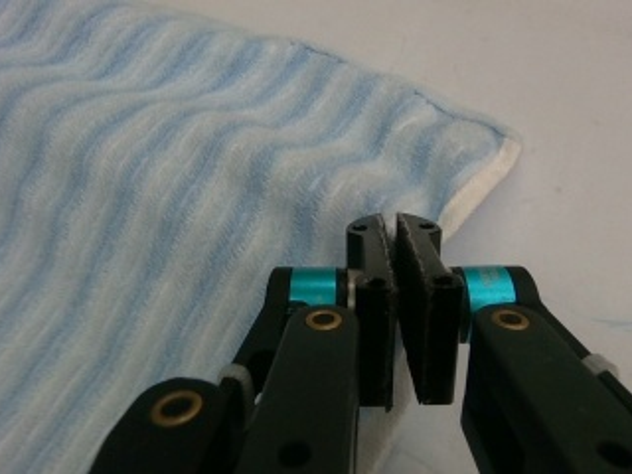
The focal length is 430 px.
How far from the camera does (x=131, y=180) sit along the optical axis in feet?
0.474

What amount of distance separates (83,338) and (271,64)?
124mm

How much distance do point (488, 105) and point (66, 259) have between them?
0.524 feet

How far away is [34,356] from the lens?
0.114 m

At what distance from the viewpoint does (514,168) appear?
0.493ft

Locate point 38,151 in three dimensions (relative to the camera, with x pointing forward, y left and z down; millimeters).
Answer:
(164, 102, -32)

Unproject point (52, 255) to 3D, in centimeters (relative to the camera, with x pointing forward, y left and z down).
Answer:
(13.9, 8.2, 0.6)

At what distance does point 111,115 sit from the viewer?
16.8cm

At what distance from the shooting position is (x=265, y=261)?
0.121 metres

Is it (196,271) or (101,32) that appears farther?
(101,32)

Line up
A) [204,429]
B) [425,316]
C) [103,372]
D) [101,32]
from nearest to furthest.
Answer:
[204,429] < [425,316] < [103,372] < [101,32]

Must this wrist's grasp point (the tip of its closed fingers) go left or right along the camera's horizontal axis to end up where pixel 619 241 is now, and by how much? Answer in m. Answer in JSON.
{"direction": "right", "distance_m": 0.082}

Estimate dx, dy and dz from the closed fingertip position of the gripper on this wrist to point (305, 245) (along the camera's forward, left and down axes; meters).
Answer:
(0.010, 0.019, -0.006)

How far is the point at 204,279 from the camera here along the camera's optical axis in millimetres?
120

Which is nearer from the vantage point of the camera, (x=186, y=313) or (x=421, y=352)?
(x=421, y=352)

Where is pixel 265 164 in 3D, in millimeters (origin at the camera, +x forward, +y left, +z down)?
(138, 16, -23)

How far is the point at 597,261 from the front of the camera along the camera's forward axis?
0.427 ft

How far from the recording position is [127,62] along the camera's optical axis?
0.187m

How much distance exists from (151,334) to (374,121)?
0.340ft

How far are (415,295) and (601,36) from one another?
0.174 meters

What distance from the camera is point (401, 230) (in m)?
0.099

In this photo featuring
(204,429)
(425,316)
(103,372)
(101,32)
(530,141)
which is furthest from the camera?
(101,32)

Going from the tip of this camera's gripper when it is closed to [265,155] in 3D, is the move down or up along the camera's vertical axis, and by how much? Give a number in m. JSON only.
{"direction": "up", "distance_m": 0.035}

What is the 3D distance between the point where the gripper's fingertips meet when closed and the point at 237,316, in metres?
0.038

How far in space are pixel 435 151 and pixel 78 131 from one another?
131 mm

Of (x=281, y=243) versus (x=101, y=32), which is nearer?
(x=281, y=243)

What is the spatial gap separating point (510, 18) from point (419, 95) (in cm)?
7.2
